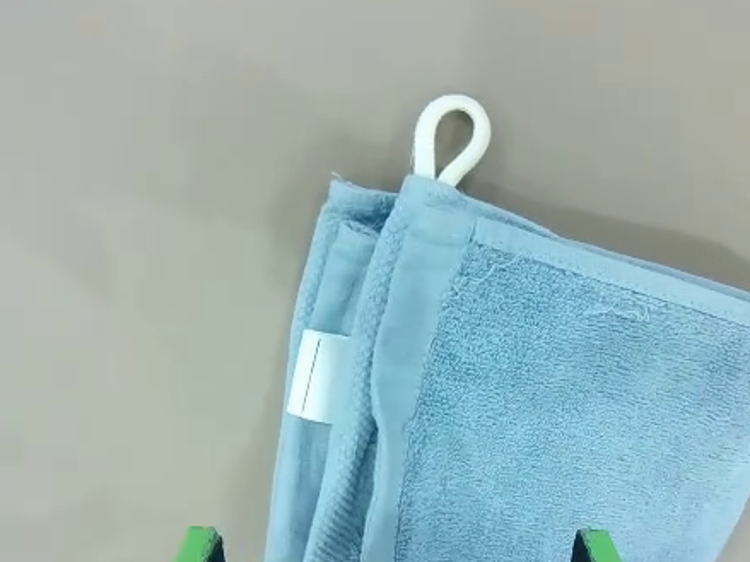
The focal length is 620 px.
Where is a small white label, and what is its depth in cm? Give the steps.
Location: (322, 369)
Endpoints: (295, 371), (342, 381)
Apparent span = √((342 − 295)² + (381 − 371)²) = 48 px
Actual span ≈ 1.7 cm
Depth = focal length × actual span / apparent span = 620 × 1.7 / 48 = 22.0 cm
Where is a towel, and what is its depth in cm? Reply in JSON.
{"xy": [545, 386], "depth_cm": 20.4}
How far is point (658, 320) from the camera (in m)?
0.191
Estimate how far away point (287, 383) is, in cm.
21.3
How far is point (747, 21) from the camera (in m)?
0.170
